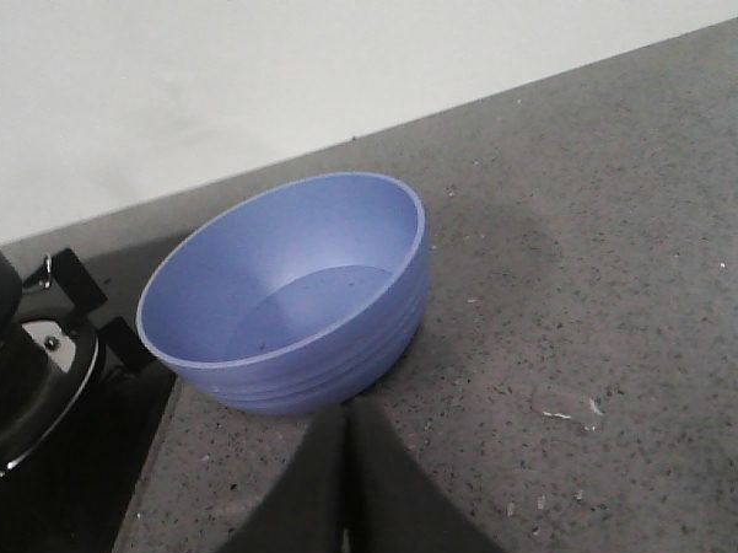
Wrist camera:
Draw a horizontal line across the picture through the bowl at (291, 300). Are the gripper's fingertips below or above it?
below

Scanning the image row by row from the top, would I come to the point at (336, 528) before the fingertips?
no

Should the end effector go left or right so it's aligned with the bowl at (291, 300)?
left

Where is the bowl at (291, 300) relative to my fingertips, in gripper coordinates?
left: 3.1 cm, down: 6.3 cm and forward: 22.8 cm

